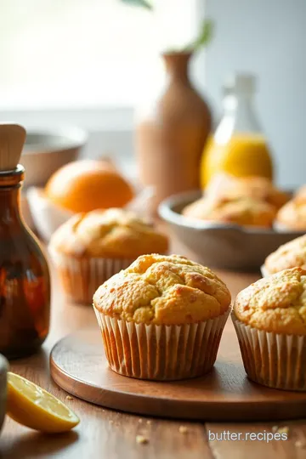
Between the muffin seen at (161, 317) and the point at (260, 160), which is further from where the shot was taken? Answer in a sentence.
Comparing the muffin seen at (161, 317) and the point at (260, 160), the more distant object is the point at (260, 160).
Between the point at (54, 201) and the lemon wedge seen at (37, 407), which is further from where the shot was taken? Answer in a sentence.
Comparing the point at (54, 201) and the lemon wedge seen at (37, 407), the more distant object is the point at (54, 201).
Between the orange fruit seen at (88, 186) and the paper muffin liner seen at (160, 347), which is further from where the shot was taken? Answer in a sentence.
Comparing the orange fruit seen at (88, 186) and the paper muffin liner seen at (160, 347), the more distant object is the orange fruit.
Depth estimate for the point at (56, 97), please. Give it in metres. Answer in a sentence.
The camera is separated from the point at (56, 97) by 1.509 m.
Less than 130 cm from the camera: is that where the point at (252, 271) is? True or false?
True
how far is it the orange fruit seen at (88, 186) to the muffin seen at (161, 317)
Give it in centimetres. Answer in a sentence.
The distance separating the orange fruit seen at (88, 186) and the muffin seen at (161, 317) is roughly 33.5 cm.
